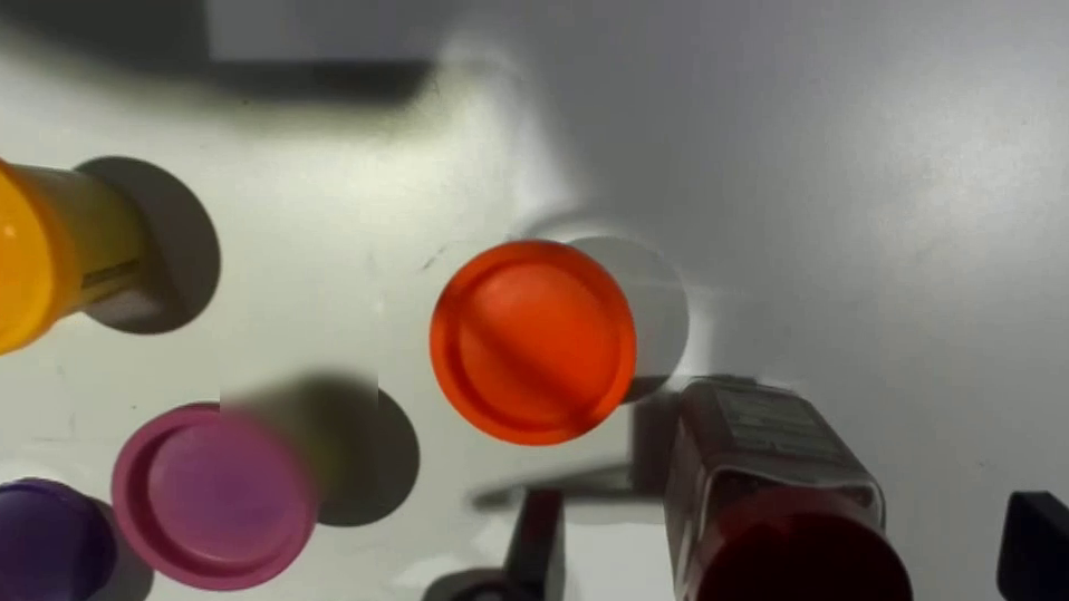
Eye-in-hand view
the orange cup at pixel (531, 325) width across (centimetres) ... 5.0
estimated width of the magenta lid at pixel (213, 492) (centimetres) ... 5.0
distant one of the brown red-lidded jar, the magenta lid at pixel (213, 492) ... magenta lid
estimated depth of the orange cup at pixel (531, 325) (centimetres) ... 20.2
